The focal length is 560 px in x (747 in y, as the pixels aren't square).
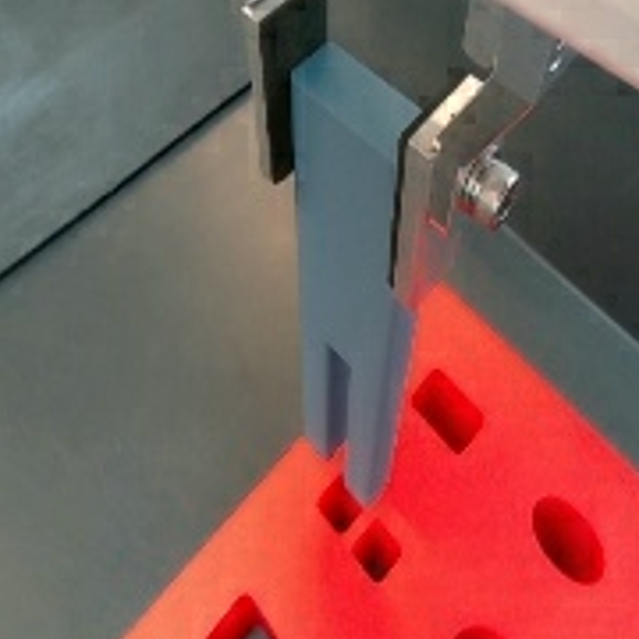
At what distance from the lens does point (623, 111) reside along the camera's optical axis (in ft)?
1.070

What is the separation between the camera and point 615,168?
34.1 cm

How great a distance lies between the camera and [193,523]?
0.323 m

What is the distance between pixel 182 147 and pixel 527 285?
285 mm

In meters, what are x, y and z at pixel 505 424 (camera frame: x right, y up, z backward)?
(0.099, -0.042, -0.292)

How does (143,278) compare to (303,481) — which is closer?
(303,481)

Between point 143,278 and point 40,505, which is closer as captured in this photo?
point 40,505

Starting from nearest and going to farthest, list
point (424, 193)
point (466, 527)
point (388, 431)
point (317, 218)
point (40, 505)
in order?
point (424, 193) < point (317, 218) < point (388, 431) < point (466, 527) < point (40, 505)

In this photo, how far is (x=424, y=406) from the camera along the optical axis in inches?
12.72

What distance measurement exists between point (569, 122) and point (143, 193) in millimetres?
312

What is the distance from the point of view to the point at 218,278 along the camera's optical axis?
15.77 inches

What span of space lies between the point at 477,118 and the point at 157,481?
279mm

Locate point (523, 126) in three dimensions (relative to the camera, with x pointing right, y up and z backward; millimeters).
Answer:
(140, 99, -377)

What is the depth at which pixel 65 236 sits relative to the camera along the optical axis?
16.59 inches

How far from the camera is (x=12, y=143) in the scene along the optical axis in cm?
40.1

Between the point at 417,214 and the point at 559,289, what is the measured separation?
31.3 centimetres

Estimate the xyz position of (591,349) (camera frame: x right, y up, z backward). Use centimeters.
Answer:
(18.2, -1.5, -36.8)

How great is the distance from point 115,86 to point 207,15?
9.3cm

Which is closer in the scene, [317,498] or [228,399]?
[317,498]

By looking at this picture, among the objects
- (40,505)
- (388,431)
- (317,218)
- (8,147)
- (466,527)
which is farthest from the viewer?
(8,147)

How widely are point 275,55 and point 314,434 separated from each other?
0.132 meters

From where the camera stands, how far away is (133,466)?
339mm

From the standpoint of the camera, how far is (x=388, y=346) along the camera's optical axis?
0.159m
